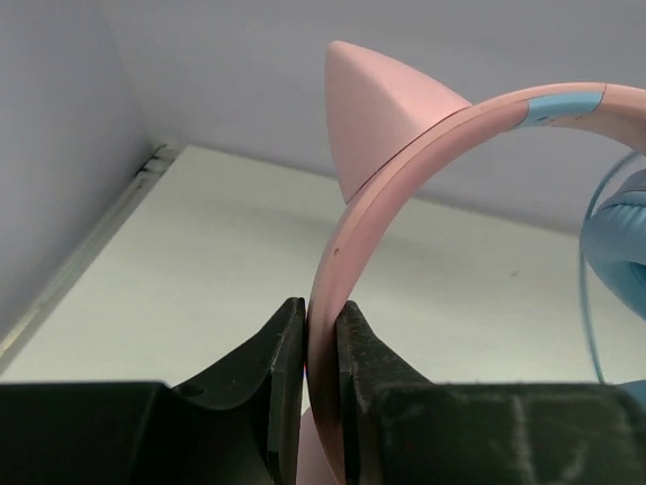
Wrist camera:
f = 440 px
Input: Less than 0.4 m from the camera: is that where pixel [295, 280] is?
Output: No.
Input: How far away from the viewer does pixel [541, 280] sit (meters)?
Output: The camera is 0.528 m from pixel [541, 280].
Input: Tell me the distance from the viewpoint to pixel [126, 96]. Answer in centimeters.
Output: Close to 64.6 cm.
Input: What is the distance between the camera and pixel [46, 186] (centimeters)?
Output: 54.6 cm or so.
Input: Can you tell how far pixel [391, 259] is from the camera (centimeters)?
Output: It's about 55.1 cm away.
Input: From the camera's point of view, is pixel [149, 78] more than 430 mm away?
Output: Yes.
